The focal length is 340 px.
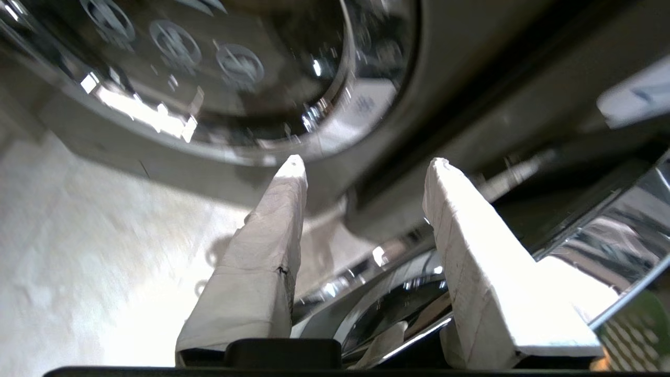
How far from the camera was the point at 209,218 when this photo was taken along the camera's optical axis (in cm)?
87.6

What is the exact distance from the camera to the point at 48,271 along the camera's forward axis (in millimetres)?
742

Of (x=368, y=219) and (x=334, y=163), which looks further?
(x=368, y=219)

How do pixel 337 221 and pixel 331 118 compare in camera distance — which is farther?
pixel 337 221

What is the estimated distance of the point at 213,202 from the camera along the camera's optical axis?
35.06 inches

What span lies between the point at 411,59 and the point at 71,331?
2.825 feet

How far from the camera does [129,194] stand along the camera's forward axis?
32.86 inches

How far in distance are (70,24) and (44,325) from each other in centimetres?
67.8

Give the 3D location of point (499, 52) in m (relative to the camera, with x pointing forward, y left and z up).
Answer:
(0.350, -0.171, 0.145)

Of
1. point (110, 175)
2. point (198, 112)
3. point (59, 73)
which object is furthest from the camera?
point (110, 175)

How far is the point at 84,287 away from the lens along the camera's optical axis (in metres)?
0.751

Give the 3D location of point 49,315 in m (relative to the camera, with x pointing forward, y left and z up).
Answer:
(0.721, 0.610, -0.265)

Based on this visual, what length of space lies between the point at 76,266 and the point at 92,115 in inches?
17.72

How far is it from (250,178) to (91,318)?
48.7 cm

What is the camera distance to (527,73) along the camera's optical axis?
0.357 metres

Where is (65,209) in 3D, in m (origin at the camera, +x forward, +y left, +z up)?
(0.784, 0.624, -0.042)

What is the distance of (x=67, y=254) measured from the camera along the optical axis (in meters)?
0.760

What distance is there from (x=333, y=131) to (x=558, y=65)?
275 mm

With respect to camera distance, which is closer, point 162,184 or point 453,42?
point 453,42

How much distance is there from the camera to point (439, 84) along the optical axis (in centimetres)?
40.3

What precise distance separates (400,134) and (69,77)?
44.3cm

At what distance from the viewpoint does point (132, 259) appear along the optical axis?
795 mm

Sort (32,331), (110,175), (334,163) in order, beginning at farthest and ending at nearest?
(110,175) → (32,331) → (334,163)
